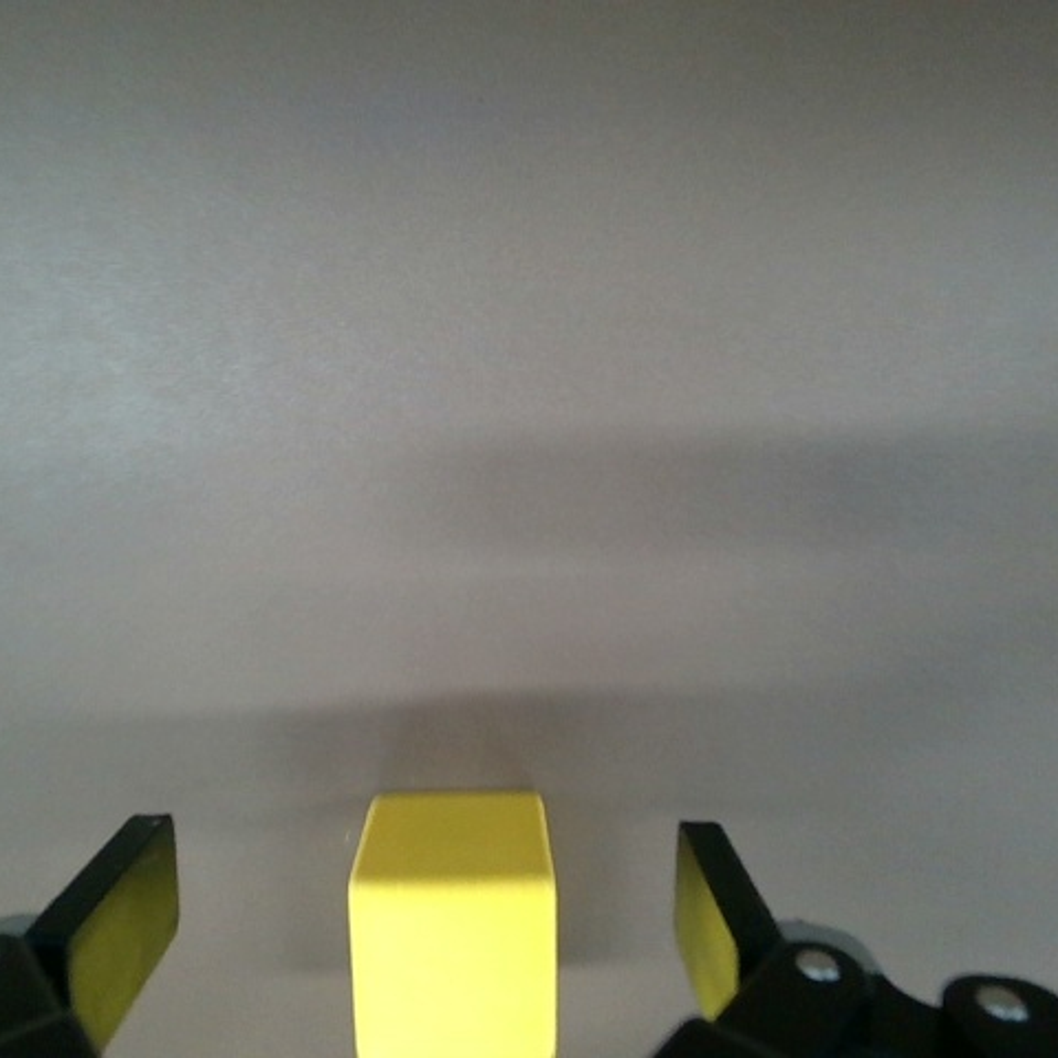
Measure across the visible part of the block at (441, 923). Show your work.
True size ≈ 4.9 cm
Endpoints: (349, 923), (556, 923)
Apparent size = 556 − 349 = 207 px
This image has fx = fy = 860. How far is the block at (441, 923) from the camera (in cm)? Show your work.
Depth = focal length × true size ÷ apparent size = 860 × 4.9 ÷ 207 = 20.4 cm
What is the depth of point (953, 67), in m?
0.221
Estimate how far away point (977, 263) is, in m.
0.228
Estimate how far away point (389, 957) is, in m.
0.200
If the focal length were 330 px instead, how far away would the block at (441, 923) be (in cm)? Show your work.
Depth = focal length × true size ÷ apparent size = 330 × 4.9 ÷ 207 = 7.8 cm
